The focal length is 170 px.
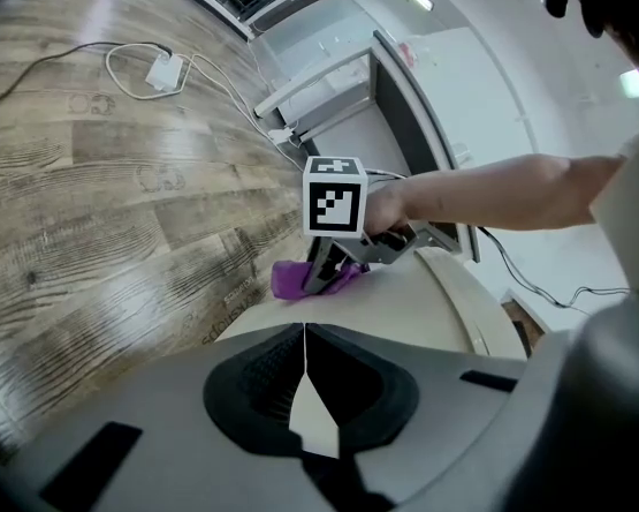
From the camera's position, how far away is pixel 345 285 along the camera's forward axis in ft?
0.919

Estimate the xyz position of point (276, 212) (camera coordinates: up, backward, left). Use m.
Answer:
(0.161, -0.621, 0.158)

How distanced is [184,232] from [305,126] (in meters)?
1.363

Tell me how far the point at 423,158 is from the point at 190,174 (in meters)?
1.068

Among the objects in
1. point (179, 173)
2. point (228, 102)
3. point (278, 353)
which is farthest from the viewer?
point (228, 102)

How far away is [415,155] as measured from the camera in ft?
3.030

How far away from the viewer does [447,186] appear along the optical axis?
173 millimetres

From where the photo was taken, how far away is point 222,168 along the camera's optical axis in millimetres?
415

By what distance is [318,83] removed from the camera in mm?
888

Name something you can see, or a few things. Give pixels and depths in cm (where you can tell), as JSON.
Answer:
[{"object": "cloth", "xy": [301, 280], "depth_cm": 28.4}, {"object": "lid", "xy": [395, 321]}]

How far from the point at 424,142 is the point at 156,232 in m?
1.032

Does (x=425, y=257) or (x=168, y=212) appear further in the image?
(x=168, y=212)

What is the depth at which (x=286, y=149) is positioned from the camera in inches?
37.04

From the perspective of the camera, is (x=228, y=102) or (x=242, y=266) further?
(x=228, y=102)

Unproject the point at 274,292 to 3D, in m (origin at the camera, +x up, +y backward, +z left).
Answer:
(-0.064, -0.296, 0.077)

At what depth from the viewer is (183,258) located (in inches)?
10.55

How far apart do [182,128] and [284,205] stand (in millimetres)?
462

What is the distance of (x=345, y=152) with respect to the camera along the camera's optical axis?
1.342 metres
